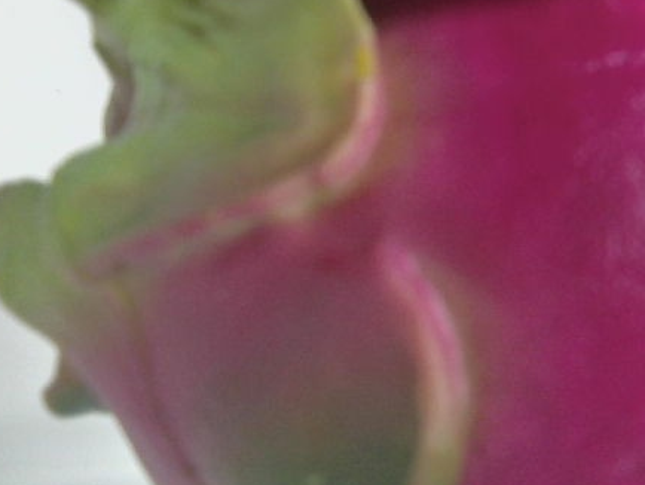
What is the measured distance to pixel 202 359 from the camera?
0.080 meters

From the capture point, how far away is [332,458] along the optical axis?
7.9 cm

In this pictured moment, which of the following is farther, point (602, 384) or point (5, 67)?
point (5, 67)

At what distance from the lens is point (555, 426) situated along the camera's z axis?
0.075 m

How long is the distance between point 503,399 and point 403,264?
19mm

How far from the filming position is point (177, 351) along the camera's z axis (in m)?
0.081

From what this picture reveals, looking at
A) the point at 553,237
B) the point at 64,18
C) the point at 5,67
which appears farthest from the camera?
the point at 64,18

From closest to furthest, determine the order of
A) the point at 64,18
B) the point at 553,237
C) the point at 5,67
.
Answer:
1. the point at 553,237
2. the point at 5,67
3. the point at 64,18

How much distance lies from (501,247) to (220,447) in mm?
40

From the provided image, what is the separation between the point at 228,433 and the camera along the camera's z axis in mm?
81

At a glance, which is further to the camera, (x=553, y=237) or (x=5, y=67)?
(x=5, y=67)

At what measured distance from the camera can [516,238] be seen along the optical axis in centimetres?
7.4

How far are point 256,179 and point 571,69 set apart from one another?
37mm

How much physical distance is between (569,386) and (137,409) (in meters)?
0.052

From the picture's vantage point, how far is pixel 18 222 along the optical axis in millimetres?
88

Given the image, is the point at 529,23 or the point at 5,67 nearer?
the point at 529,23

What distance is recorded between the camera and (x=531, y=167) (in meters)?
0.074

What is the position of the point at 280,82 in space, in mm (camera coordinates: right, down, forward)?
(-5, -17, 74)

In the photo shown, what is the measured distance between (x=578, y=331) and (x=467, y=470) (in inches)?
0.79

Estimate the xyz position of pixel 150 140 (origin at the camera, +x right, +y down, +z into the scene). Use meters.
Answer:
(-0.020, -0.012, 0.080)

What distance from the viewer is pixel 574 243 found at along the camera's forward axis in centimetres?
7.3

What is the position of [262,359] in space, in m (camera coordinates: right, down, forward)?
(-0.007, 0.013, 0.078)
